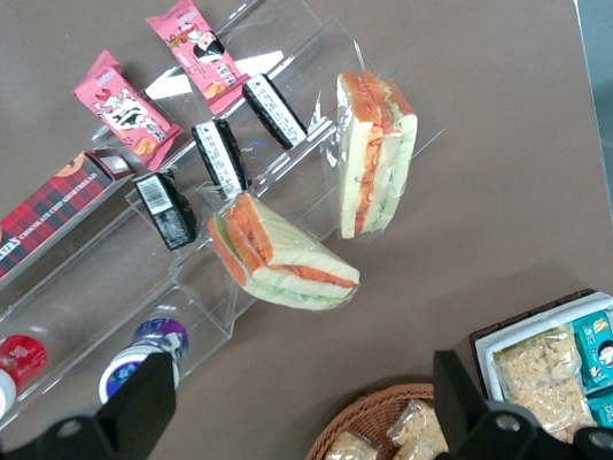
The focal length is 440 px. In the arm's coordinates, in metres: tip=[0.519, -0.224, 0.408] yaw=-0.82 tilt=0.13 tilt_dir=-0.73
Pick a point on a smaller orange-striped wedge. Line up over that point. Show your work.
Smaller orange-striped wedge: at (284, 257)
Where the gripper would land: (293, 247)
Offset right in the picture ≈ -0.007 m
Offset up in the picture ≈ -0.004 m
Picture right, in the arm's axes = (cos(yaw), sin(yaw)) = (cos(-0.82), sin(-0.82)) = (0.682, -0.731)
Picture up, in the arm's axes = (-sin(yaw), cos(yaw)) = (0.731, 0.682)
Move = offset right · picture right + offset up · picture up = -0.007 · (0.682, -0.731) + (-0.004) · (0.731, 0.682) = (-0.008, 0.002) m
Goal = tip + move = (0.519, -0.224) + (-0.008, 0.002) = (0.511, -0.222) m
Length of the move = √((-0.008)² + 0.002²) = 0.008 m
Lined up already (within 0.02 m)? 0.008 < 0.02, so yes
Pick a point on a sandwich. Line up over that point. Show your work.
Sandwich: at (367, 154)
Where the gripper would land: (293, 247)
Offset right in the picture ≈ 0.058 m
Offset up in the picture ≈ 0.068 m
Picture right, in the arm's axes = (cos(yaw), sin(yaw)) = (cos(-0.82), sin(-0.82)) = (0.682, -0.731)
Picture up, in the arm's axes = (-sin(yaw), cos(yaw)) = (0.731, 0.682)
Move = offset right · picture right + offset up · picture up = 0.058 · (0.682, -0.731) + 0.068 · (0.731, 0.682) = (0.089, 0.004) m
Goal = tip + move = (0.519, -0.224) + (0.089, 0.004) = (0.608, -0.220) m
Length of the move = √(0.089² + 0.004²) = 0.089 m
Lined up already (within 0.02 m)? 0.089 ≥ 0.02, so no
